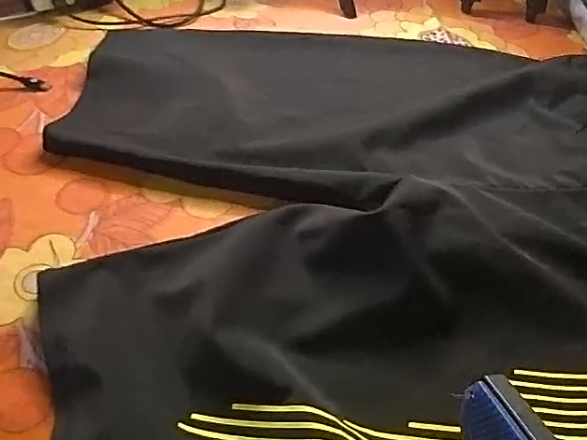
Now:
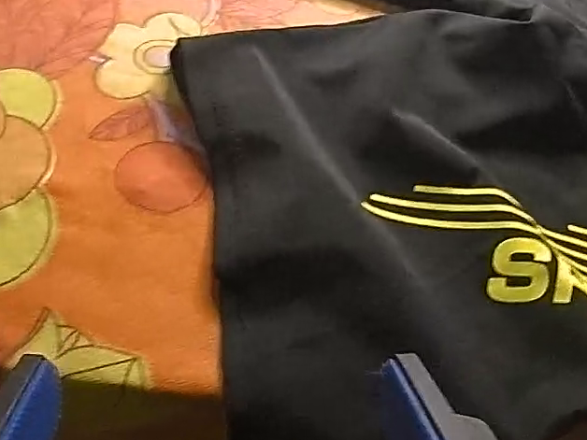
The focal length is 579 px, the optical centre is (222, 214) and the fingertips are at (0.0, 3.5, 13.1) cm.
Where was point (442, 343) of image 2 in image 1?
out of view
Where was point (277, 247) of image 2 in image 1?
out of view
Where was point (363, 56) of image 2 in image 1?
[205, 272]
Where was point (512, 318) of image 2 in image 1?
out of view
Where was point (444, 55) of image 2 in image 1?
[293, 256]
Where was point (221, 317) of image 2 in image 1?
out of view
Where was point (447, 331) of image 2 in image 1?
out of view
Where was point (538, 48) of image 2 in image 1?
[389, 235]
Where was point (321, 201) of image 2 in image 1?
[128, 430]
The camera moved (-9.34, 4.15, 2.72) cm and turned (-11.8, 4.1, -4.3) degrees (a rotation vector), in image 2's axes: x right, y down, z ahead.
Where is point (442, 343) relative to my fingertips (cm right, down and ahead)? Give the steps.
In image 1: out of view, so can't triangulate
Depth: about 17.7 cm
Right of the camera: about 7.2 cm
Down from the camera: about 4.3 cm
From the fingertips = (right, down, depth) - fingertips = (7.2, 4.3, 17.7) - (0.0, 3.5, 13.1) = (7.2, 0.8, 4.6) cm
Would the fingertips close on that exact spot? no
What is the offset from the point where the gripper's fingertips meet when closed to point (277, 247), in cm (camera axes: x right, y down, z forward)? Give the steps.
In image 1: out of view, so can't triangulate
Depth: about 19.5 cm
Right of the camera = (x - centre x) * depth / focal length = (277 - 222) * 19.5 / 579 = 1.9 cm
Down from the camera = (y - centre y) * depth / focal length = (247 - 214) * 19.5 / 579 = 1.1 cm
From the fingertips = (right, down, depth) - fingertips = (1.9, 1.1, 19.5) - (0.0, 3.5, 13.1) = (1.9, -2.4, 6.4) cm
Would the fingertips close on that exact spot? no
